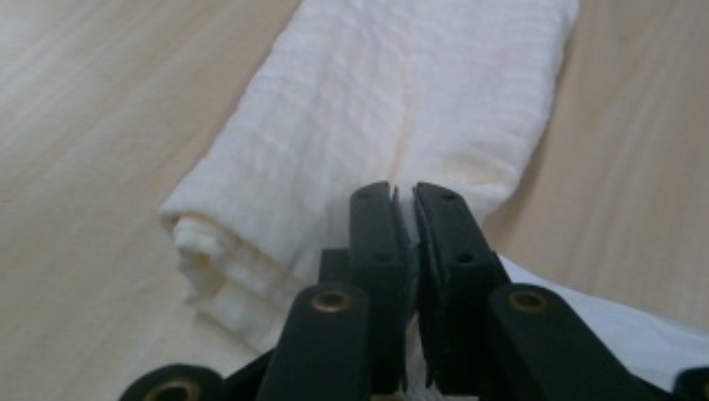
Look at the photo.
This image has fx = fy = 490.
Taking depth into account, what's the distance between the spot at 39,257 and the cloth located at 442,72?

Best guess: 0.116 m.

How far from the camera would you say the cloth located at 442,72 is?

Around 0.140 m.

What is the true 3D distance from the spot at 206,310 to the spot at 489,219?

0.066 m

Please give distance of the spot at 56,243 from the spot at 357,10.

About 0.109 m apart.

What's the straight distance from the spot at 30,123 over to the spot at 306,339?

0.115 m

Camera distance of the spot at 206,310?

It's roughly 0.096 m from the lens.

